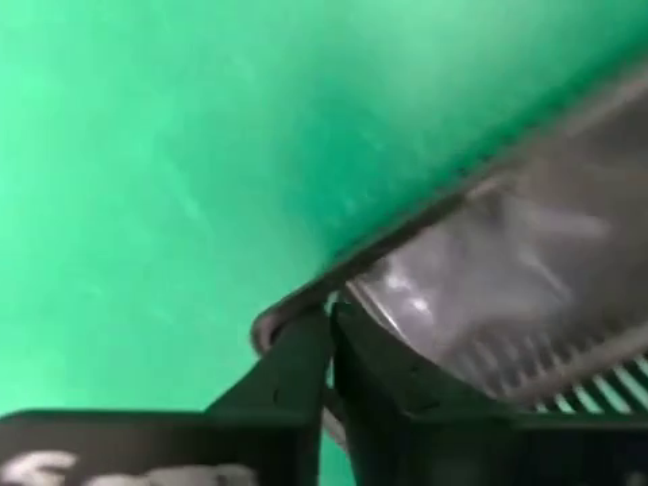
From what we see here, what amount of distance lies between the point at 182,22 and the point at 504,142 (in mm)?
98

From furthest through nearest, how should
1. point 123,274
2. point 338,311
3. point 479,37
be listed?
point 123,274 > point 479,37 > point 338,311

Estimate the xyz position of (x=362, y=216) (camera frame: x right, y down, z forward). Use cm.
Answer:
(1.2, -0.8, 14.0)

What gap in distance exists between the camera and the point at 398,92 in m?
0.13

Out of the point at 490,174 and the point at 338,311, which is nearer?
the point at 338,311

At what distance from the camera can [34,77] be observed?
124 mm

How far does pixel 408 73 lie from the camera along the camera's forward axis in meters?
0.13

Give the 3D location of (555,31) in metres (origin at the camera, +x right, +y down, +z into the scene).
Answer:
(0.061, -0.056, 0.123)

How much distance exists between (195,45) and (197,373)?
112mm

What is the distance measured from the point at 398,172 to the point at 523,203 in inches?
1.51

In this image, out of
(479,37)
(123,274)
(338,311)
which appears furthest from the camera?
(123,274)

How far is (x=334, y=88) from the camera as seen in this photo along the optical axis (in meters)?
0.13

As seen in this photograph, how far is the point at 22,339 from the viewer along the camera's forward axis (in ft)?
0.51

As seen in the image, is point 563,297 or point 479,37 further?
point 563,297

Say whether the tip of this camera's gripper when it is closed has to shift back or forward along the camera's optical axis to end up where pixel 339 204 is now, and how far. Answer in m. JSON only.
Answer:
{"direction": "forward", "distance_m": 0.029}

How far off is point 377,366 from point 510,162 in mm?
87

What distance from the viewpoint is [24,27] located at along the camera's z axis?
0.392 ft

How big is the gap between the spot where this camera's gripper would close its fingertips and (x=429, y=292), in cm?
5.1

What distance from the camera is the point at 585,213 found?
0.14 metres

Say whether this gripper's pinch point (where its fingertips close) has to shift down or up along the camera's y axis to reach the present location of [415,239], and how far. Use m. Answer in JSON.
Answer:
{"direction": "up", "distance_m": 0.021}

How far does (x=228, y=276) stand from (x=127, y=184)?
44mm

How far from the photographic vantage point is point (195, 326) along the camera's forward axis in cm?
15.3

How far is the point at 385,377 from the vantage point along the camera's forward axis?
6.9cm

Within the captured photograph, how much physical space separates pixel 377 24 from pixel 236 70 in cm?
4.1

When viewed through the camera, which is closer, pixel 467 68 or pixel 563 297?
pixel 467 68

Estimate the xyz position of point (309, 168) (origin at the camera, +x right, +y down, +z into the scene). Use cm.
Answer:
(-0.5, -2.3, 13.4)

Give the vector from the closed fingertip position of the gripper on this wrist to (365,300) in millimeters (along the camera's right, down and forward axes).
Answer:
(13, -1, 39)
